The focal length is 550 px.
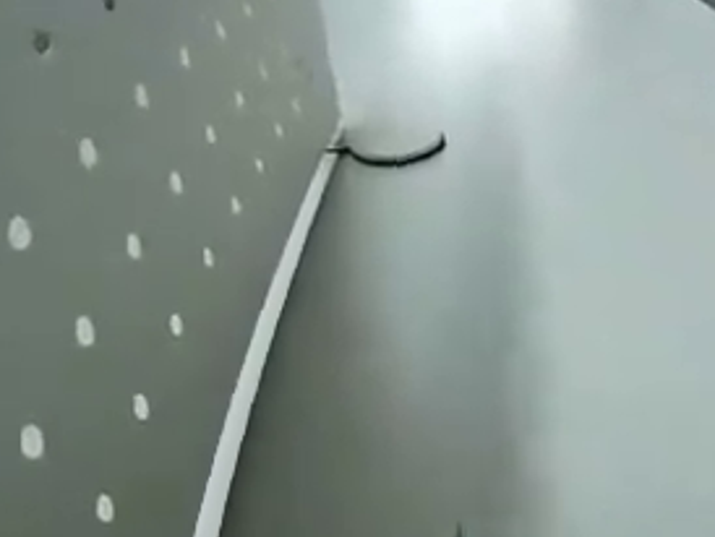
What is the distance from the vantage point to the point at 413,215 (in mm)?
242

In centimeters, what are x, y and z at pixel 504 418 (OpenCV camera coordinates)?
(4.4, 4.4, 15.6)

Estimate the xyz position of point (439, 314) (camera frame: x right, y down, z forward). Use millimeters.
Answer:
(29, 16, 194)

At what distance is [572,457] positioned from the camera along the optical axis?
142 mm

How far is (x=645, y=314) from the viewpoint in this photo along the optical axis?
17.8 centimetres

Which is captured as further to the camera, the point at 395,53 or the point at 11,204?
the point at 395,53

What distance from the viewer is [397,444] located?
157mm

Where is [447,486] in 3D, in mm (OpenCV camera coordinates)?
(24, 60, 143)

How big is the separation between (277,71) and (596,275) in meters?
0.15

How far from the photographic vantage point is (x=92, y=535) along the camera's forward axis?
0.10m

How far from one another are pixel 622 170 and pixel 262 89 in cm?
17.1

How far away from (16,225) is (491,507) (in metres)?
0.13

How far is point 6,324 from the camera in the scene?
0.270ft

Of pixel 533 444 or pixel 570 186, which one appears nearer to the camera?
pixel 533 444

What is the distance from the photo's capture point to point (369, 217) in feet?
0.81

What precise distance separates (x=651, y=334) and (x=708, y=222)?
3.28 inches

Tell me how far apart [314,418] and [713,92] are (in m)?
0.35

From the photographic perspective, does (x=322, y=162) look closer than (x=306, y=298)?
No

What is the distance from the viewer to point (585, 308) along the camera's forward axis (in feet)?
0.60

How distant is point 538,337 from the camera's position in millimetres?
178

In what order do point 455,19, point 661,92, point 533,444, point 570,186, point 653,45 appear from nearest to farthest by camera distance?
1. point 533,444
2. point 570,186
3. point 661,92
4. point 653,45
5. point 455,19

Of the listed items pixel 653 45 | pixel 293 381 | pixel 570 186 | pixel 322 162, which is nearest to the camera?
pixel 293 381

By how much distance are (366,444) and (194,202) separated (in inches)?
3.43
